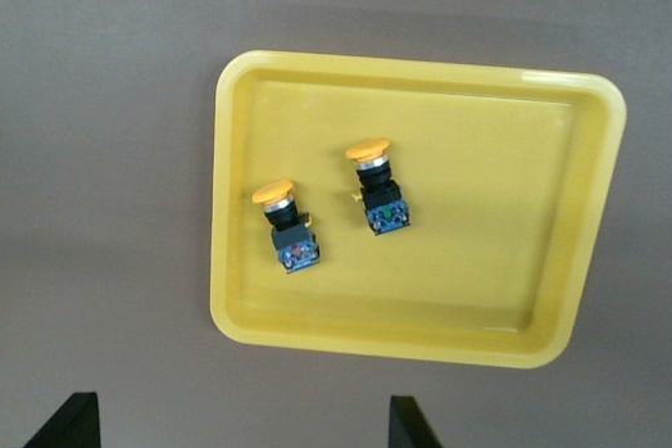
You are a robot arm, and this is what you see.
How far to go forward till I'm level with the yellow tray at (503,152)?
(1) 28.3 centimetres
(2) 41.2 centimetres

1

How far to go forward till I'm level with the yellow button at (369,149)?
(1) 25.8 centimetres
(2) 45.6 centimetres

1

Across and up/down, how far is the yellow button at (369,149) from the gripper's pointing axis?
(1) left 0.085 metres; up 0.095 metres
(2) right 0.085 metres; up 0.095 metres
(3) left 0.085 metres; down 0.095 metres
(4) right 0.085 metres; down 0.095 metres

2

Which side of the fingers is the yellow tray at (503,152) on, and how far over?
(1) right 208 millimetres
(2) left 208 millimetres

1

